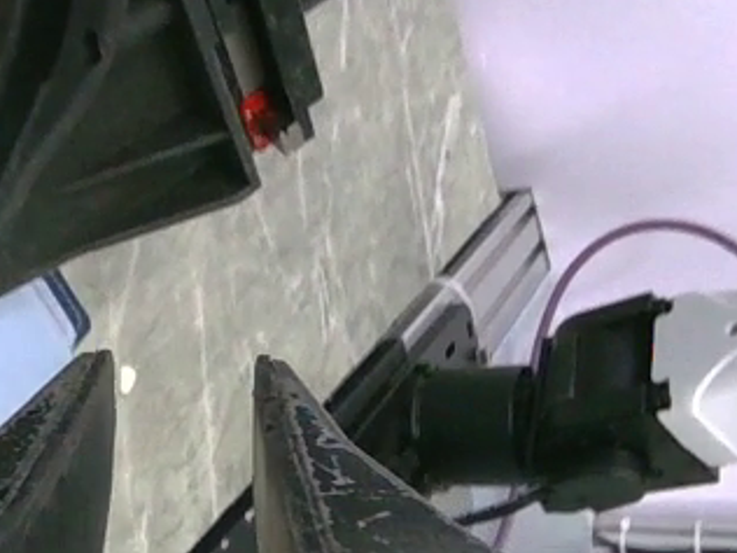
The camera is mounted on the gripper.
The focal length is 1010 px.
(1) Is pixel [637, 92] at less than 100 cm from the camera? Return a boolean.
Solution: True
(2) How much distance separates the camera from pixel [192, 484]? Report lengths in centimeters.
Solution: About 38.3 cm.
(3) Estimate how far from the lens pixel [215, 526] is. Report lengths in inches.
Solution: About 15.6 in.
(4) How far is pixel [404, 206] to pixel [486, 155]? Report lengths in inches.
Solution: About 6.1 in.
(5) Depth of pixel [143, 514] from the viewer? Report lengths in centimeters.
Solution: About 35.5 cm.
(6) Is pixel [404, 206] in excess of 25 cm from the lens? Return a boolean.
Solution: True
